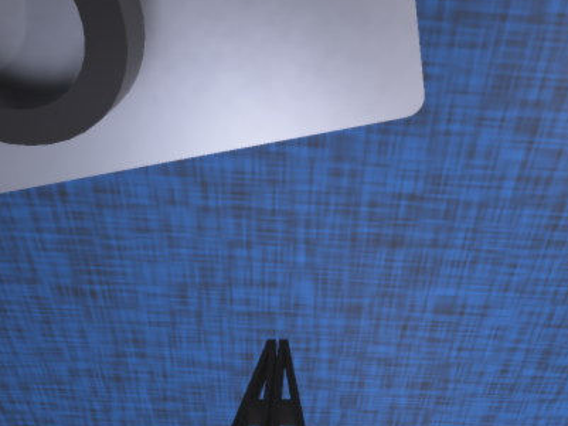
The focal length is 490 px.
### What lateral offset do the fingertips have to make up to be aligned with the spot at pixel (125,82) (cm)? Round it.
left 7 centimeters

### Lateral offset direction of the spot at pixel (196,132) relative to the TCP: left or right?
left

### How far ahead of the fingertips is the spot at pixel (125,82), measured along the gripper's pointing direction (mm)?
about 106 millimeters

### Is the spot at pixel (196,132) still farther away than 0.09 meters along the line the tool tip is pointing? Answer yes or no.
yes

